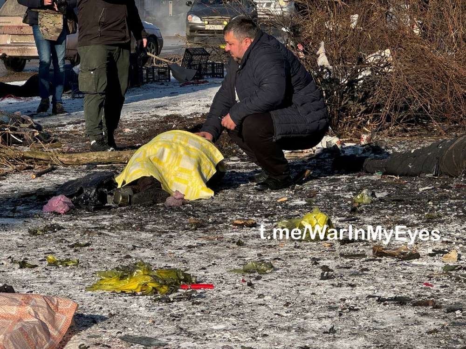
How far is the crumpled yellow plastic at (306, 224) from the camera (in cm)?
985.2
